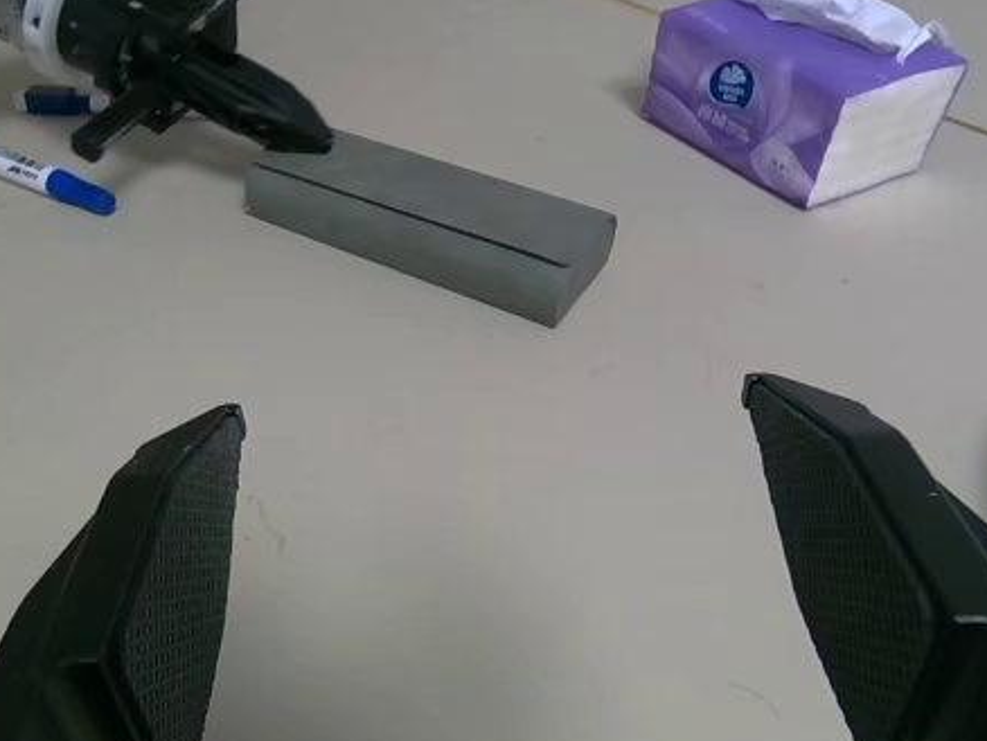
Across, is the tissue box seen at (812, 91) bigger than 4 cm? (yes/no)

Yes.

How far does the tissue box seen at (812, 91) extend at its longest?

Roughly 14.6 cm.

Can you tell how far the tissue box seen at (812, 91) is from the camera?

Roughly 40.5 cm.

